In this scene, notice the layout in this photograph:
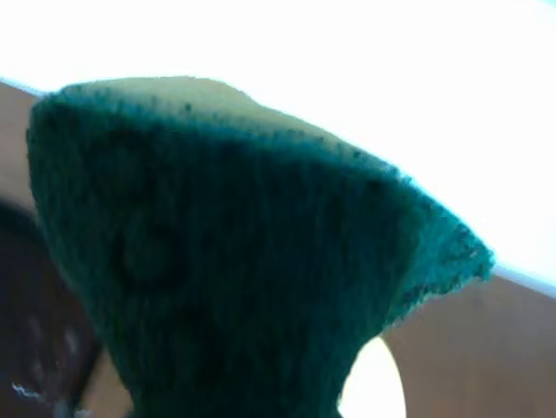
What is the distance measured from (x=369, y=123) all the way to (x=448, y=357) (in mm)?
352

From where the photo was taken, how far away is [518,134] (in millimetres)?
536

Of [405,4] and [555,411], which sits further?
[555,411]

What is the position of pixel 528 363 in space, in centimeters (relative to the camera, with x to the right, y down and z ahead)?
(38.2, 23.7, 71.2)

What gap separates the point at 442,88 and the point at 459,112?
43 millimetres

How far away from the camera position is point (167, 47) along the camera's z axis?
453 mm

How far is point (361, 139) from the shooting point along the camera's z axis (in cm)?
54.8

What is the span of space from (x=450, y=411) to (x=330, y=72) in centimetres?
45.3

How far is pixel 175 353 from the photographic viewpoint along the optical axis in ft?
0.186

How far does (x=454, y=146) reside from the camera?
55.3 centimetres

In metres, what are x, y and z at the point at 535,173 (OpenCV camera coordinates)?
(0.328, -0.046, 0.592)

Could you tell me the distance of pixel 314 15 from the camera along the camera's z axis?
419mm

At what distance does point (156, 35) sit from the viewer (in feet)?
1.449

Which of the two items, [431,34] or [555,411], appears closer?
[431,34]

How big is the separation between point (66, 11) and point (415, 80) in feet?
1.212

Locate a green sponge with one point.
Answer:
[203,282]

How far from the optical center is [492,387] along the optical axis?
2.116 ft

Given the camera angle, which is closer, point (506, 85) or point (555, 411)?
point (506, 85)
